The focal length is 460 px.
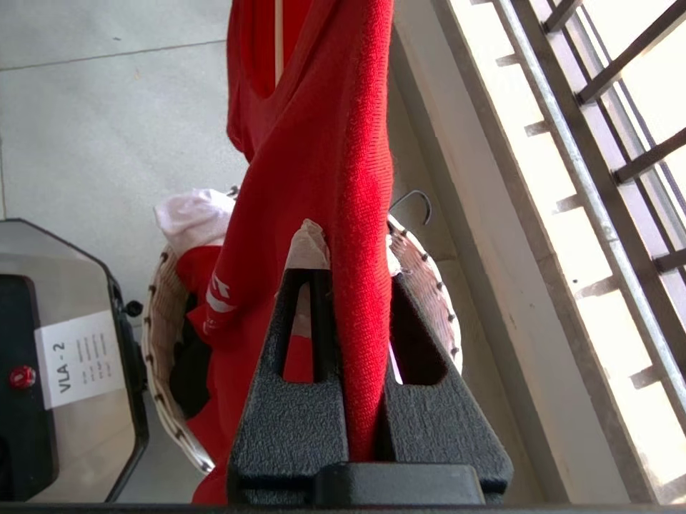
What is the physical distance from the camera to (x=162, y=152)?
91.6 centimetres

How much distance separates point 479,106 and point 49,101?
0.844 meters

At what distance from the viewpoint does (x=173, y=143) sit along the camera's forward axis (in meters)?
0.925

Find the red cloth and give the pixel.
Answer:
(334, 143)

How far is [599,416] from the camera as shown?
2.135 ft

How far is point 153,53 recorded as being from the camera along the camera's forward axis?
0.988 meters

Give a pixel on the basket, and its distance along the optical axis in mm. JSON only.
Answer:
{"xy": [155, 335], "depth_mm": 508}

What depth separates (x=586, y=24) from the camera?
0.727 m

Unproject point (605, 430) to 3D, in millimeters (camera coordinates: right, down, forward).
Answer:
(346, 231, 645)

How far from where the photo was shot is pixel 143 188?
88.5 cm

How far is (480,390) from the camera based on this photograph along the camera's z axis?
0.869m

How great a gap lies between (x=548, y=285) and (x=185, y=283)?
50.8 cm

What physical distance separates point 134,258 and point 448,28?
691 millimetres

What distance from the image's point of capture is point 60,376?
1.751 feet

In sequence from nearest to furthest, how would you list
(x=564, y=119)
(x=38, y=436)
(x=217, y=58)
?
(x=38, y=436) < (x=564, y=119) < (x=217, y=58)

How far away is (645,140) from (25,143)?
1.073 m

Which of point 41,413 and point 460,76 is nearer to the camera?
point 41,413

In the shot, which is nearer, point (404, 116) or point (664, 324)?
point (664, 324)

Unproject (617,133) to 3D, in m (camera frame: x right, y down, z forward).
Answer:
(0.383, -0.173, 0.685)
